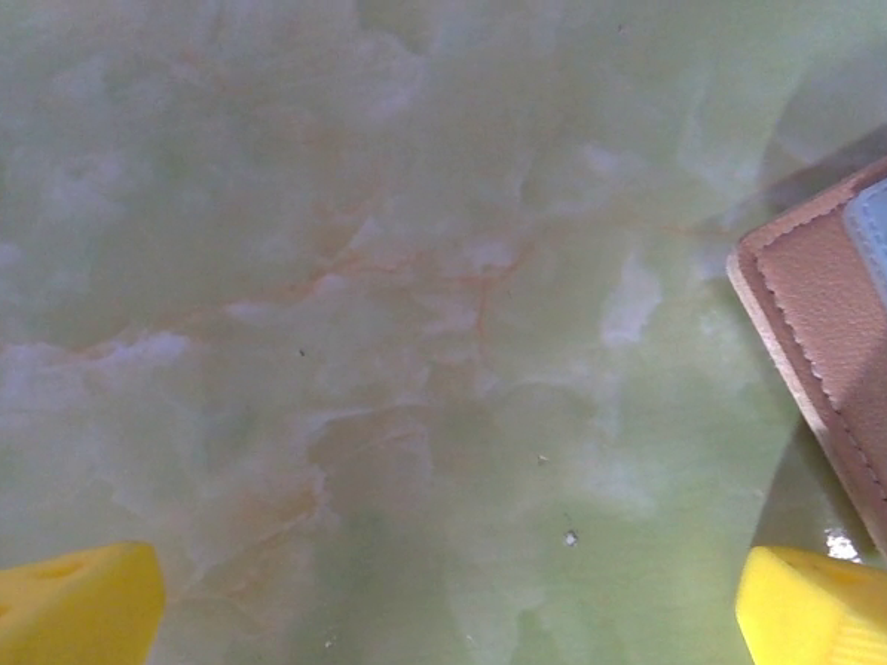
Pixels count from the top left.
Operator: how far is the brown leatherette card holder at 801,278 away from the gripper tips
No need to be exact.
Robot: 7 cm
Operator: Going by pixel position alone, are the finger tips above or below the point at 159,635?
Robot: above
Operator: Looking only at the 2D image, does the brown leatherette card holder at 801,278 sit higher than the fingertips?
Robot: yes
